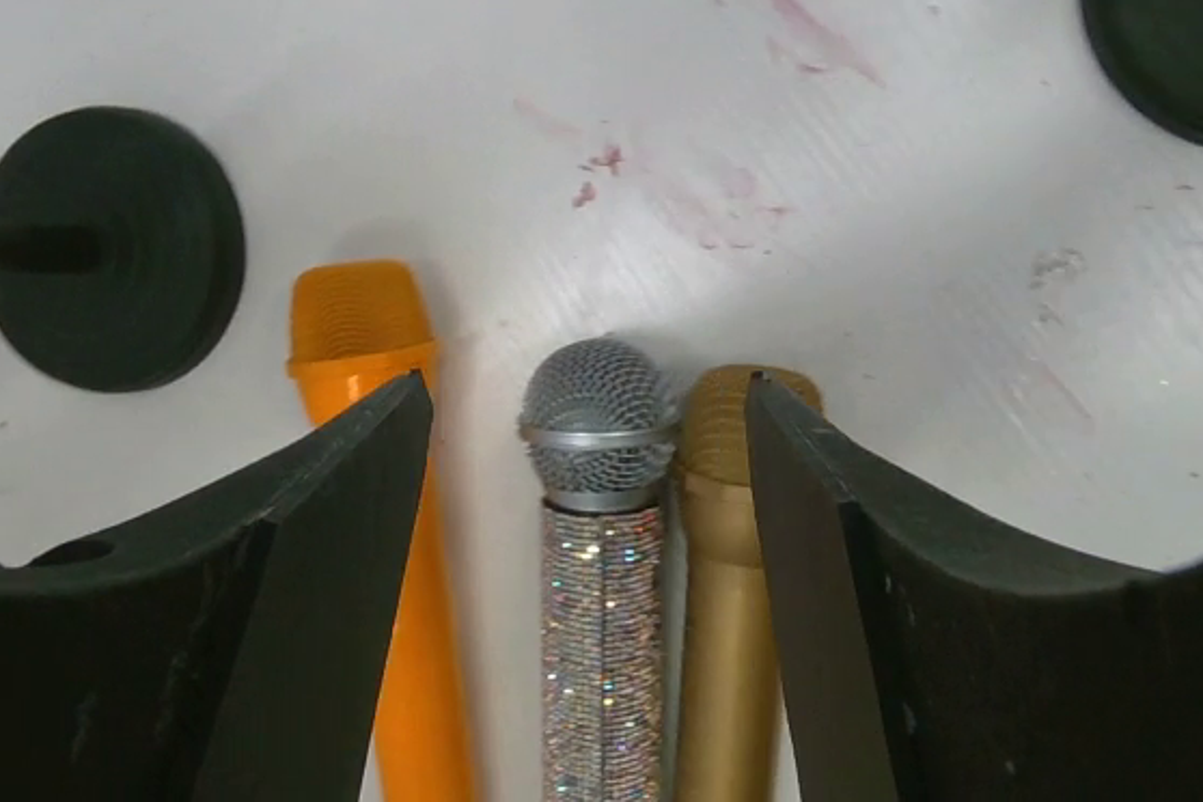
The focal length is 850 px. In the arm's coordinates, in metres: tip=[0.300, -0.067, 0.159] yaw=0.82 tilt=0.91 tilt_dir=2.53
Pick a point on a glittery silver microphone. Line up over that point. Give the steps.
Glittery silver microphone: at (600, 419)
Spot straight below the gripper: (681, 357)
Gap right in the image ≈ -0.020 m
Gap up in the image ≈ -0.016 m
Image right, in the arm's axes = (cos(yaw), sin(yaw)) = (cos(0.82), sin(0.82)) = (0.682, 0.731)
Image up, in the arm's axes = (-sin(yaw), cos(yaw)) = (-0.731, 0.682)
Move = gap right * image right + gap up * image up = -0.020 * (0.682, 0.731) + (-0.016) * (-0.731, 0.682) = (-0.002, -0.026) m
Target = tip + move = (0.300, -0.067) + (-0.002, -0.026) = (0.298, -0.093) m
Length of the move = sqrt((-0.002)^2 + (-0.026)^2) = 0.026 m
Lined up already (within 0.02 m)? 0.026 >= 0.02, so no
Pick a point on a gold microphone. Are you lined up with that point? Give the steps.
Gold microphone: at (729, 639)
Spot straight below the gripper: (681, 357)
Gap right in the image ≈ 0.017 m
Gap up in the image ≈ -0.083 m
Image right, in the arm's axes = (cos(yaw), sin(yaw)) = (cos(0.82), sin(0.82)) = (0.682, 0.731)
Image up, in the arm's axes = (-sin(yaw), cos(yaw)) = (-0.731, 0.682)
Move = gap right * image right + gap up * image up = 0.017 * (0.682, 0.731) + (-0.083) * (-0.731, 0.682) = (0.072, -0.044) m
Target = tip + move = (0.300, -0.067) + (0.072, -0.044) = (0.372, -0.111) m
Length of the move = sqrt(0.072^2 + (-0.044)^2) = 0.084 m
Lined up (within 0.02 m)? 0.084 >= 0.02, so no
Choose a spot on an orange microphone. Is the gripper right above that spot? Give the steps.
Orange microphone: at (361, 322)
Spot straight below the gripper: (681, 357)
Gap right in the image ≈ -0.099 m
Gap up in the image ≈ 0.013 m
Image right, in the arm's axes = (cos(yaw), sin(yaw)) = (cos(0.82), sin(0.82)) = (0.682, 0.731)
Image up, in the arm's axes = (-sin(yaw), cos(yaw)) = (-0.731, 0.682)
Move = gap right * image right + gap up * image up = -0.099 * (0.682, 0.731) + 0.013 * (-0.731, 0.682) = (-0.077, -0.064) m
Target = tip + move = (0.300, -0.067) + (-0.077, -0.064) = (0.223, -0.131) m
Length of the move = sqrt((-0.077)^2 + (-0.064)^2) = 0.100 m
Lined up (within 0.02 m)? 0.100 >= 0.02, so no
